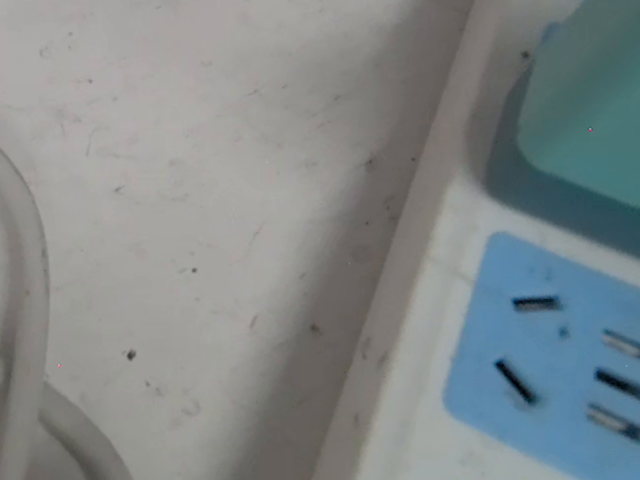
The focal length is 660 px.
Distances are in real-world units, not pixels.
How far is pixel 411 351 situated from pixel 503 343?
0.049ft

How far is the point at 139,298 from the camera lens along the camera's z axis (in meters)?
0.145

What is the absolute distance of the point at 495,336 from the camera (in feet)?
0.427

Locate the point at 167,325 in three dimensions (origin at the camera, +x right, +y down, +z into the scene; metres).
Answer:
(-0.033, 0.017, 0.145)

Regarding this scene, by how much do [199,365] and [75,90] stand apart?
2.83 inches

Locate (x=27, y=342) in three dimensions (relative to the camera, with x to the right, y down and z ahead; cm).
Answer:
(-5.8, 2.0, 12.7)

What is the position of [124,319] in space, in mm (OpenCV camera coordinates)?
(-42, 16, 142)

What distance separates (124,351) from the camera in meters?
0.140

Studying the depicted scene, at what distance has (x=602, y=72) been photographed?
0.112m

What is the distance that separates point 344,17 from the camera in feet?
0.614

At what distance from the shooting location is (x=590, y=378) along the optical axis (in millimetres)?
131

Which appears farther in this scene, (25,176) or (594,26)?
(25,176)

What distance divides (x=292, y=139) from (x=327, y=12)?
3.8 centimetres

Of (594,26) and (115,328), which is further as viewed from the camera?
(115,328)

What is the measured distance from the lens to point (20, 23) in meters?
0.163

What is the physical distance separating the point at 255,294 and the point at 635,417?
0.065m

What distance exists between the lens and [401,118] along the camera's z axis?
0.588 ft

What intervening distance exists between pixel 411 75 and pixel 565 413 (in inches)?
3.42

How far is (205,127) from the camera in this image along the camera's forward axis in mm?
165

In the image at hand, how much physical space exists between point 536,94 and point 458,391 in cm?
4.7
